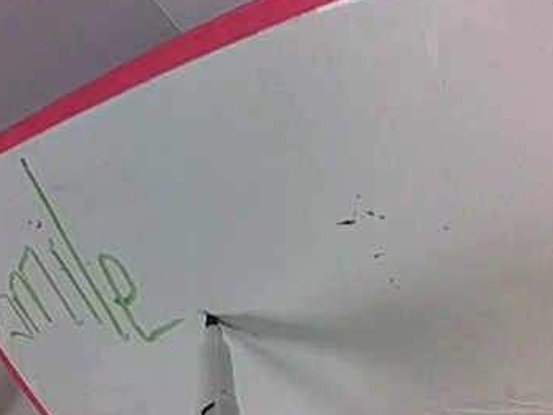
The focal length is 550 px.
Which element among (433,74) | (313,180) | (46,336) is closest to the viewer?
(433,74)

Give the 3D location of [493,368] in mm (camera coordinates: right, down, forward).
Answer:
(51, 37, 116)

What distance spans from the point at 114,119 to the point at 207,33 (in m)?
0.04

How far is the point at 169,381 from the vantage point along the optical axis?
17.4 centimetres

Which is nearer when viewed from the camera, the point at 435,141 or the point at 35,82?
the point at 435,141

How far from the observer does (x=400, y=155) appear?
10.1 cm

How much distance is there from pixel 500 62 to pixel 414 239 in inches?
1.58

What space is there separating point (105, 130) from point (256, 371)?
7.9 cm

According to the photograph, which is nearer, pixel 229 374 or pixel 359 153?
pixel 359 153

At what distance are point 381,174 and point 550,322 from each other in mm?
49

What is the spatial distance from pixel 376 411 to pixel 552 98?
93mm

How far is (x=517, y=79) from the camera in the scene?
0.08 meters

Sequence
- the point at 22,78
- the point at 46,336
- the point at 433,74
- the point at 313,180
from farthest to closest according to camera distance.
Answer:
the point at 22,78 → the point at 46,336 → the point at 313,180 → the point at 433,74

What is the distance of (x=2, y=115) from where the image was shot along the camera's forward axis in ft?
2.06

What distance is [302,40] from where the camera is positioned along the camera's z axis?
3.80 inches

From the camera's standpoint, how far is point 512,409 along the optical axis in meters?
0.12

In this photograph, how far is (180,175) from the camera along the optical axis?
0.13 m

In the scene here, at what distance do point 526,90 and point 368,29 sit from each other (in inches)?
1.15

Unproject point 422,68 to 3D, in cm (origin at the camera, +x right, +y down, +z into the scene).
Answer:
(2.6, -2.4, 9.0)

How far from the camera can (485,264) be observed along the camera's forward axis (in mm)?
104

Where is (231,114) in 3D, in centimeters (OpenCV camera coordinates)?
(-0.9, -1.9, 11.1)

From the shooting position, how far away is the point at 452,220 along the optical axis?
103 millimetres

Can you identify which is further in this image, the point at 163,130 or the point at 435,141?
the point at 163,130
